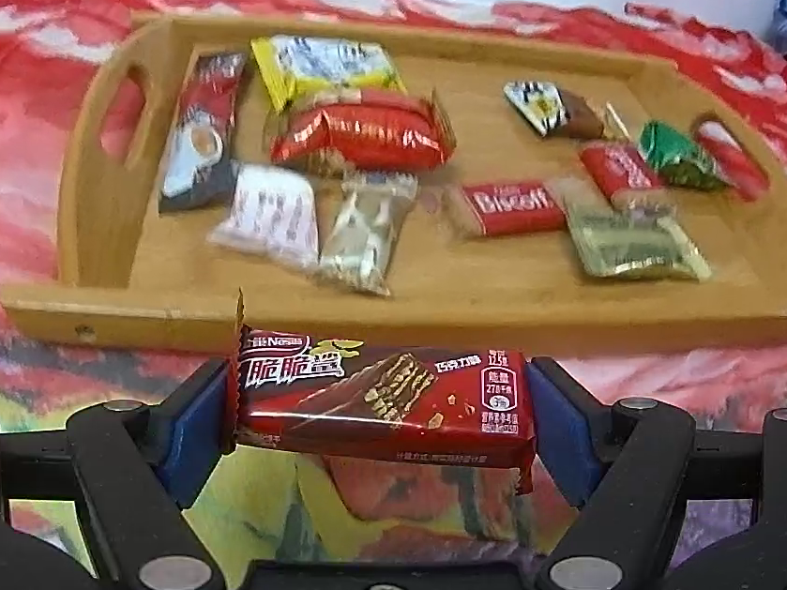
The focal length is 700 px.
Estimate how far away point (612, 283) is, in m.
0.301
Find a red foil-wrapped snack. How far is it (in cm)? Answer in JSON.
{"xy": [340, 128], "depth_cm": 31.7}
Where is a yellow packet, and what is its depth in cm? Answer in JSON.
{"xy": [293, 66], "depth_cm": 37.7}
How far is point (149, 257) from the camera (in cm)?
27.8
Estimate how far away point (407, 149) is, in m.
0.319
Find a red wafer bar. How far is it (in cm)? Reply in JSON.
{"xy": [303, 396], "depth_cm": 13.0}
